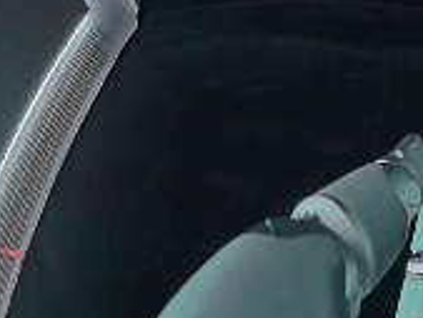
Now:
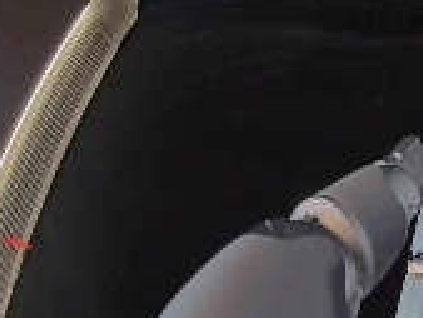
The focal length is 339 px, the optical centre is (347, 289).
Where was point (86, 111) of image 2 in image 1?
[85, 120]
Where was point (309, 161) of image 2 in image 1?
[307, 175]
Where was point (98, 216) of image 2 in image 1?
[96, 228]
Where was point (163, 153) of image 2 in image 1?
[161, 165]
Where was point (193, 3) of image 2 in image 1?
[193, 13]
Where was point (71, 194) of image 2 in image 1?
[69, 204]
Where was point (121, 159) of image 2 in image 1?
[119, 170]
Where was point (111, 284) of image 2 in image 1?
[108, 297]
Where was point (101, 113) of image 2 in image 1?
[100, 123]
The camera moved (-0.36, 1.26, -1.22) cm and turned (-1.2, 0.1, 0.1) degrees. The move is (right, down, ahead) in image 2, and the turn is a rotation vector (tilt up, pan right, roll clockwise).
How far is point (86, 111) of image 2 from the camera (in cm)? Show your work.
Same point in image 1: (85, 120)
Lens distortion: too large to triangulate
Depth by eye ≈ 124.4 cm
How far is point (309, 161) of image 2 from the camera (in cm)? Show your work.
Same point in image 1: (307, 175)
Lens distortion: too large to triangulate
Depth by eye ≈ 70.0 cm
